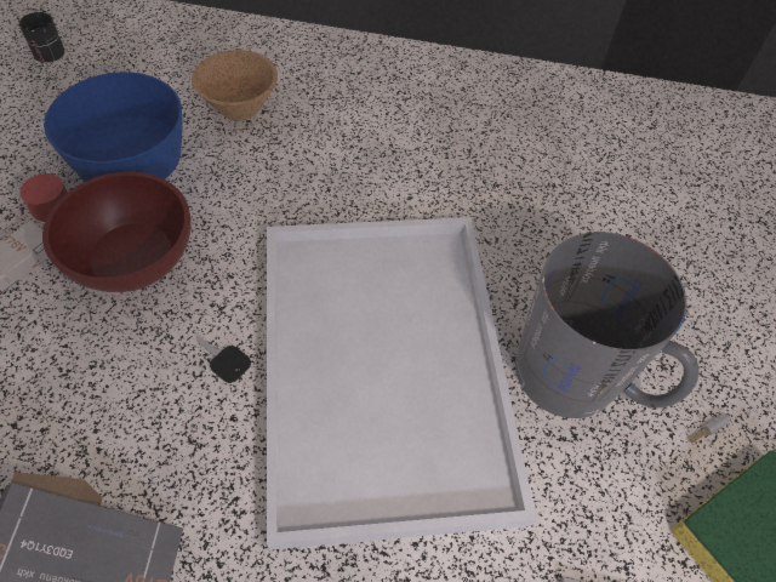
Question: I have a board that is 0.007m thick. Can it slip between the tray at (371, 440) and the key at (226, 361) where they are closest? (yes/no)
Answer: Yes

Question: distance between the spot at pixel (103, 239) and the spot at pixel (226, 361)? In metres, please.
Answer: 0.175m

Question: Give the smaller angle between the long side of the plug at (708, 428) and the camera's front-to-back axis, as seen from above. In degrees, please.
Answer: 56 deg

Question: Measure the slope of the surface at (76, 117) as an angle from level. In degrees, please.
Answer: 77 deg

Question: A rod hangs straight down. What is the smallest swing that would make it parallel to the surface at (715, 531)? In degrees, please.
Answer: 90 deg

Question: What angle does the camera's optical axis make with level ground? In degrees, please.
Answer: 56 deg

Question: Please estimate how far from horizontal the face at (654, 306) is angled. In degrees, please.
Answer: 87 deg

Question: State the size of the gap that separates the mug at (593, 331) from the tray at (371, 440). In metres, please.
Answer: 0.013m

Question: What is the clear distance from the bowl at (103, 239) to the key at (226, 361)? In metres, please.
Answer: 0.060m

